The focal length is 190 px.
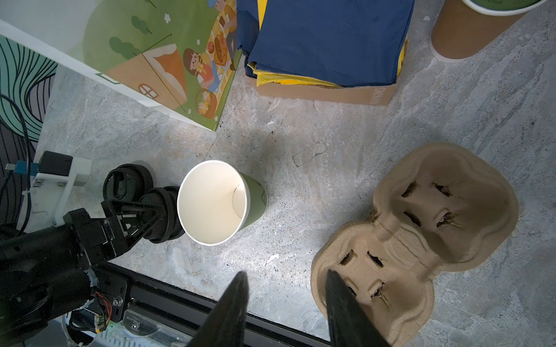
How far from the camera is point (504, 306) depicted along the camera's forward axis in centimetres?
23.1

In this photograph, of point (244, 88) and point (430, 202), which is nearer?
point (430, 202)

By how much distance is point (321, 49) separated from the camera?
279 millimetres

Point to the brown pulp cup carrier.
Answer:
[421, 228]

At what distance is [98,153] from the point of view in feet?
1.364

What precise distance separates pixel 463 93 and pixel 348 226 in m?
0.241

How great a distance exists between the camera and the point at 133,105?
40.8 centimetres

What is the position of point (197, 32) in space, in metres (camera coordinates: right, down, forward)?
(-0.120, -0.174, 0.262)

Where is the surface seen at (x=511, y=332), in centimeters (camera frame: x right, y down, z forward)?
(26.3, 17.8, 22.7)

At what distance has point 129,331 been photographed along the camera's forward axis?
1.130 feet

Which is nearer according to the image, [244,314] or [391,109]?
[244,314]

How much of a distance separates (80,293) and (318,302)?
0.422 metres

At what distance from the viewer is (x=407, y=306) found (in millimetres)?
193

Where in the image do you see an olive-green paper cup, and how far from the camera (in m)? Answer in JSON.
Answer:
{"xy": [213, 201], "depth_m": 0.277}

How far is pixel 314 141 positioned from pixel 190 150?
0.228m

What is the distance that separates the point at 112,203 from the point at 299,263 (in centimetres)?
26.4

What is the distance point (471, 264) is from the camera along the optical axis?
0.182m

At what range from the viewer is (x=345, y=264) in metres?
0.238

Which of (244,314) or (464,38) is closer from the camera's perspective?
(244,314)
